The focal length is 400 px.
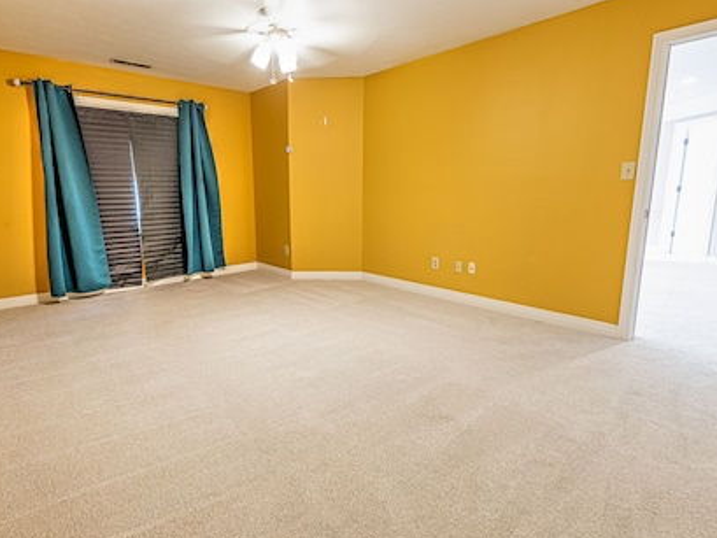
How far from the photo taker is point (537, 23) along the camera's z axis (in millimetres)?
3187

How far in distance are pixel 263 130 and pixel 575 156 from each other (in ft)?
11.6

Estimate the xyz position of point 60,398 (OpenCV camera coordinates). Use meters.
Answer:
(-1.68, 0.72, 2.13)

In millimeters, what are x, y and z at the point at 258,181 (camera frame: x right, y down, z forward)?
(-1386, -1200, 5246)

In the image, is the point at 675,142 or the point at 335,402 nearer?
the point at 335,402

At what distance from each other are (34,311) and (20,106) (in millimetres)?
1934

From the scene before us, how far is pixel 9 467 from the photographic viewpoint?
1.61 meters

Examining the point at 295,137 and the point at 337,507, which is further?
the point at 295,137

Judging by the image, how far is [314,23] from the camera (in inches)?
117

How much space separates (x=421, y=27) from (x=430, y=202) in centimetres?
162

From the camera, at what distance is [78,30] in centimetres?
287

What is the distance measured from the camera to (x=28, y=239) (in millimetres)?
3617

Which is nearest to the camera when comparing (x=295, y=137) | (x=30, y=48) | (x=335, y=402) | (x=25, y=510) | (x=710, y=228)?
(x=25, y=510)

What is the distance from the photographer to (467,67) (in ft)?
11.9

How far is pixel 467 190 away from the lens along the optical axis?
387cm

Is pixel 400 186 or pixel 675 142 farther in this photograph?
pixel 675 142

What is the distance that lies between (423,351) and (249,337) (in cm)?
132

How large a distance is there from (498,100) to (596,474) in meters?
2.89

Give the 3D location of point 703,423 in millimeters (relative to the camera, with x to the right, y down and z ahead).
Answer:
(1665, 742, 2163)

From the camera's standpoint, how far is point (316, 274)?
4.99 meters

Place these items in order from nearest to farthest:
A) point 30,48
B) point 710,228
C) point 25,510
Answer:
1. point 25,510
2. point 30,48
3. point 710,228

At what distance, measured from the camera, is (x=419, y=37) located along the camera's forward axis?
338 cm

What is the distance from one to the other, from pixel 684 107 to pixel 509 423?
6.94 meters
